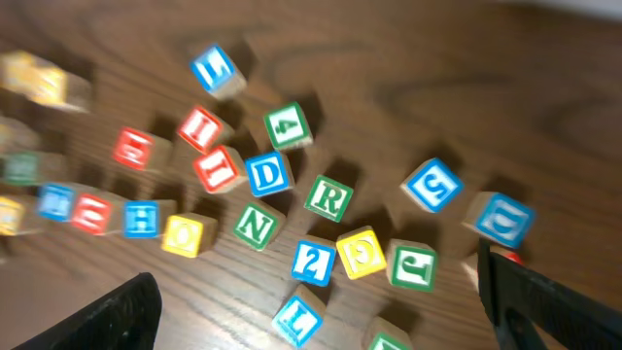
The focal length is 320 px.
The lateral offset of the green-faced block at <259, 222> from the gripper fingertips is 3.9 cm to the left.
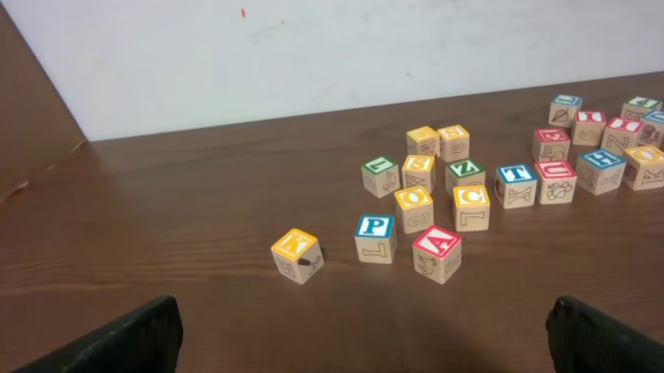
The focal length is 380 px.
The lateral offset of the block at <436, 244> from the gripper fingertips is 5.9 cm to the right.
